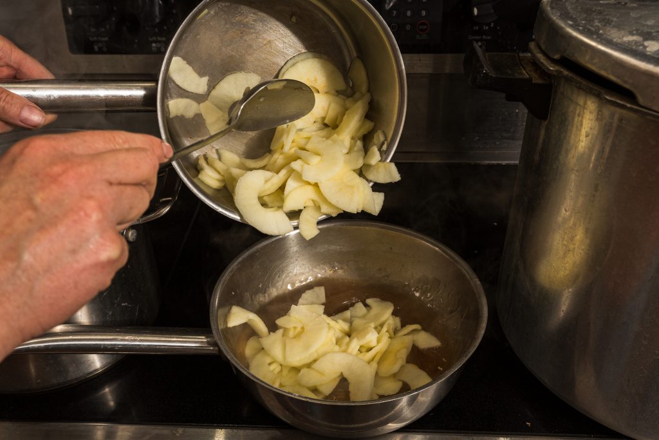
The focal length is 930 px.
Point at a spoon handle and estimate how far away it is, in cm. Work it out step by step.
Location: (196, 145)
Edge pixels: (160, 165), (232, 126)
Apparent size = sqrt((232 - 160)**2 + (165 - 126)**2) = 82 px
Real size ~ 5.6 cm
Distance = focal length * real size / apparent size = 930 * 5.6 / 82 = 63.5 cm
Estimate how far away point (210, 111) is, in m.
0.73
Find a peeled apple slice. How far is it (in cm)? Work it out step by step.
Location: (255, 207)
Edge pixels: (242, 175), (278, 235)
Apparent size = sqrt((278 - 242)**2 + (235 - 175)**2) = 70 px
Real size ~ 5.2 cm
Distance = focal length * real size / apparent size = 930 * 5.2 / 70 = 69.1 cm
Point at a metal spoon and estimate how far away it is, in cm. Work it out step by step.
Location: (260, 111)
Edge pixels: (160, 166), (309, 88)
Apparent size = sqrt((309 - 160)**2 + (166 - 88)**2) = 168 px
Real size ~ 12.8 cm
Distance = focal length * real size / apparent size = 930 * 12.8 / 168 = 70.9 cm
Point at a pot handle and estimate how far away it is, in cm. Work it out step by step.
Location: (122, 341)
Edge pixels: (14, 351), (213, 341)
Apparent size = sqrt((213 - 14)**2 + (351 - 341)**2) = 199 px
Real size ~ 13.9 cm
Distance = focal length * real size / apparent size = 930 * 13.9 / 199 = 65.0 cm
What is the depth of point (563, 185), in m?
0.60
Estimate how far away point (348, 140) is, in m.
0.73
